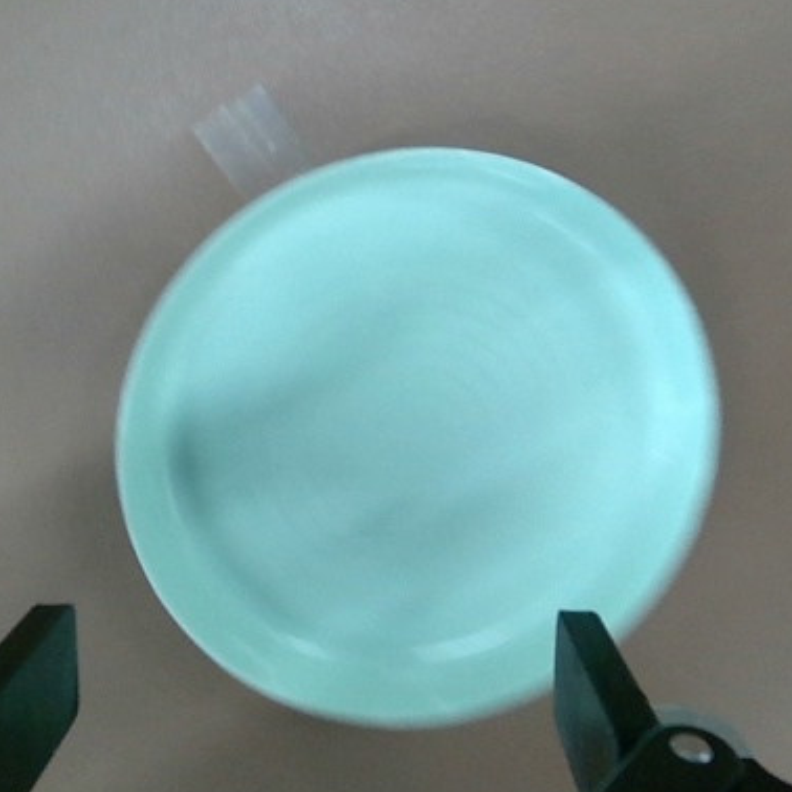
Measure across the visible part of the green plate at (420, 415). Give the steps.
Real size: about 17.7 cm
Opposite edges: (166, 607), (664, 262)
Size in the image = sqrt((664 - 166)^2 + (607 - 262)^2) = 606 px
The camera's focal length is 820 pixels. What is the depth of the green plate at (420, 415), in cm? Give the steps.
Depth = focal length * real size / size in the image = 820 * 17.7 / 606 = 24.0 cm
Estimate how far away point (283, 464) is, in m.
0.246
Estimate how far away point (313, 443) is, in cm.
24.6
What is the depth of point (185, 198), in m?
0.239
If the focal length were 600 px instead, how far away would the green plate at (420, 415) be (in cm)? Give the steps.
Depth = focal length * real size / size in the image = 600 * 17.7 / 606 = 17.5 cm
